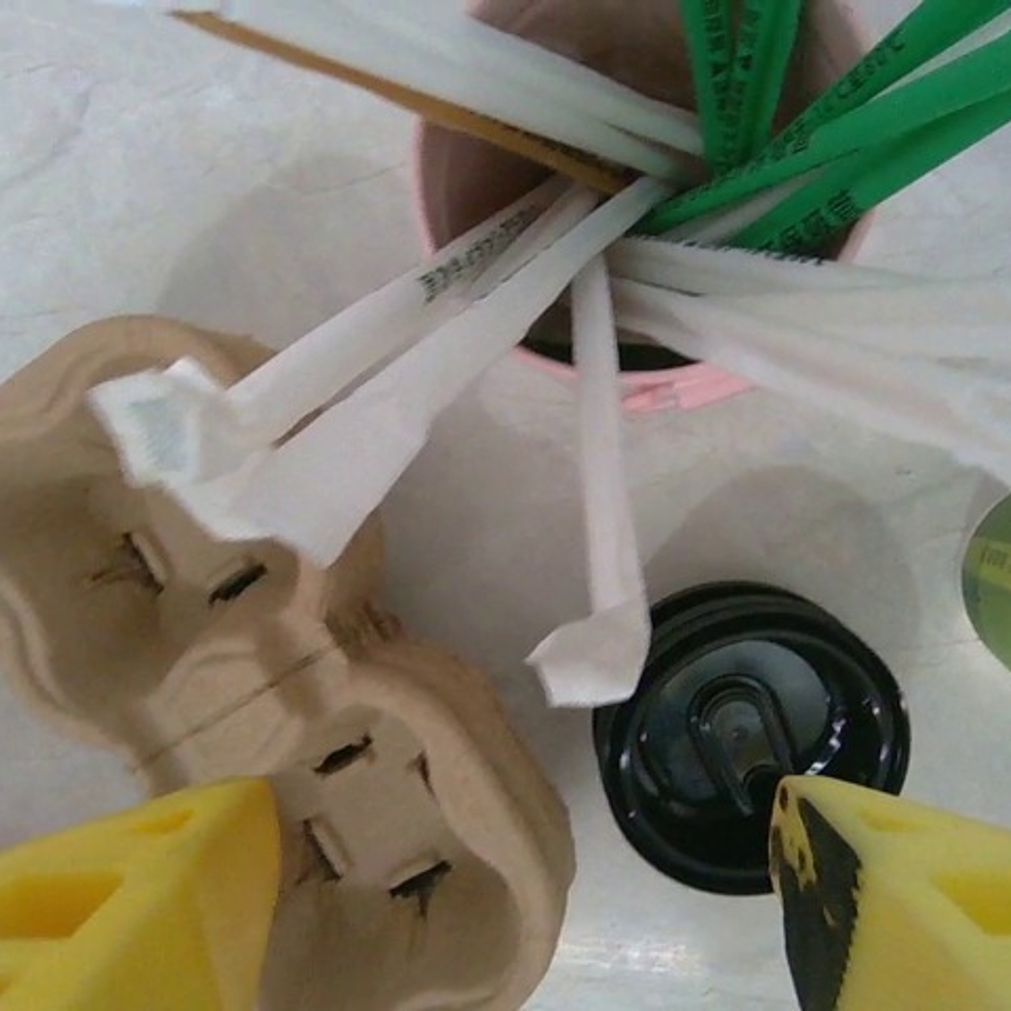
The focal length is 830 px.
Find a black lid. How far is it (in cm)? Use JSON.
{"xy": [761, 694], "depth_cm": 25.3}
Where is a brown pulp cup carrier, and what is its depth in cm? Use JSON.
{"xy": [163, 675], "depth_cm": 24.2}
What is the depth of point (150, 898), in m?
0.065
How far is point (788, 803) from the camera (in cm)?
8.8
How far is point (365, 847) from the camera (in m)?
0.260
